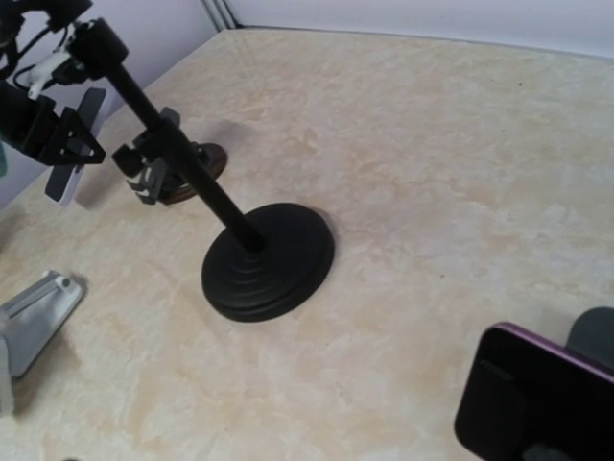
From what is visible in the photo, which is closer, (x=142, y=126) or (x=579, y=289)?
(x=579, y=289)

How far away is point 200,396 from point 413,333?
6.04 inches

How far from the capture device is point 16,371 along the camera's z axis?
16.09 inches

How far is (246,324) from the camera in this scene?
35.9 cm

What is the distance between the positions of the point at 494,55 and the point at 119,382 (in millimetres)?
476

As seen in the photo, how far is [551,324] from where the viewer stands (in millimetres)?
267

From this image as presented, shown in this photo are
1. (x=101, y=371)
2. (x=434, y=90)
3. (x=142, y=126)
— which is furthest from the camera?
(x=142, y=126)

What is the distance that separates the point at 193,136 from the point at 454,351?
17.26 inches

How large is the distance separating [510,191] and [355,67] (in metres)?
0.290

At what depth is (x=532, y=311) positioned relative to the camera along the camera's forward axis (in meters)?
0.278

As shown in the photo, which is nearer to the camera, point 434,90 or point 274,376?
point 274,376

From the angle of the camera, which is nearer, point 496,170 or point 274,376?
point 274,376

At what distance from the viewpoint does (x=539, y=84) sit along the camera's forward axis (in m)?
0.419

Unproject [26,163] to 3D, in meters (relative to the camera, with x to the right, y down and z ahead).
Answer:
(-0.454, -0.111, 0.740)

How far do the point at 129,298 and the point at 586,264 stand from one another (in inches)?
14.68

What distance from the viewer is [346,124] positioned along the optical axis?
490 millimetres

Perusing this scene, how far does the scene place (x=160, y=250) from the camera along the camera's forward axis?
465 mm

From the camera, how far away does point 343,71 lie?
57.3 cm

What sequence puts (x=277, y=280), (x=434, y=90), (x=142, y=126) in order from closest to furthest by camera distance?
(x=277, y=280) → (x=434, y=90) → (x=142, y=126)

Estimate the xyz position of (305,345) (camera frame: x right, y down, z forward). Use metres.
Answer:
(0.002, 0.077, 0.326)

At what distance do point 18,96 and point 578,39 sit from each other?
59.2 cm

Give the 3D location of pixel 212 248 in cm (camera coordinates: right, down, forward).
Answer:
(-7.5, 1.5, 40.9)

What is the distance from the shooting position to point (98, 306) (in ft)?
1.452
